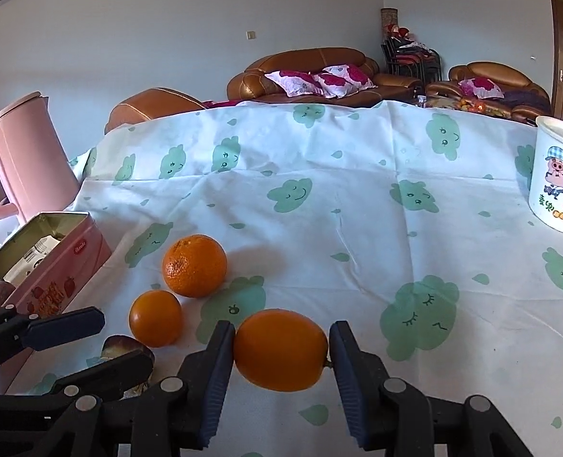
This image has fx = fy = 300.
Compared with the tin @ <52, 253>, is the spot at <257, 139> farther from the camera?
Yes
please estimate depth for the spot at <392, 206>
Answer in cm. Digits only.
25.7
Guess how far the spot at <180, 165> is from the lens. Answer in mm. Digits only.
411
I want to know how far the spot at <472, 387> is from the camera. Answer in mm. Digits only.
113
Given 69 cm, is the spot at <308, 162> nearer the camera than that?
Yes
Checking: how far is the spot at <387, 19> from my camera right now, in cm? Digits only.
342.5
